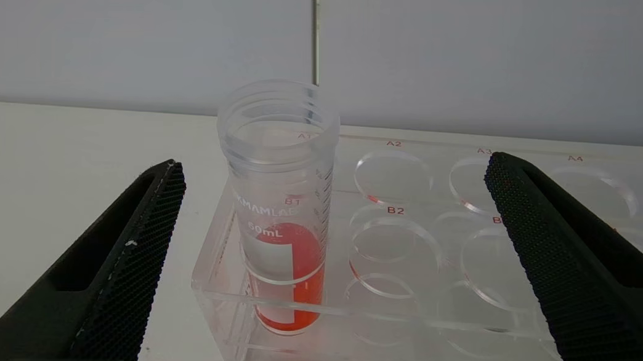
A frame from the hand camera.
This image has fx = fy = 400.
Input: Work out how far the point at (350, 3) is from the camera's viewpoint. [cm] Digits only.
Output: 23.6
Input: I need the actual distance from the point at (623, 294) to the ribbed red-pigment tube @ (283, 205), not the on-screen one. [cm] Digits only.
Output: 7.2
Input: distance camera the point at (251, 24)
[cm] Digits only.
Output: 25.0
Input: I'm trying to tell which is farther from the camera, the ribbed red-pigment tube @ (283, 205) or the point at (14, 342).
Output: ribbed red-pigment tube @ (283, 205)
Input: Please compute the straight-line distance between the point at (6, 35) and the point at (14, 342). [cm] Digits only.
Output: 29.9
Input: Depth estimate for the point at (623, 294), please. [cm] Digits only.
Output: 7.4
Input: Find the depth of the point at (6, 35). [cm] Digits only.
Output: 27.0
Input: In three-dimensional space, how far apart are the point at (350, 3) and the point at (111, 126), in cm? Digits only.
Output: 19.0
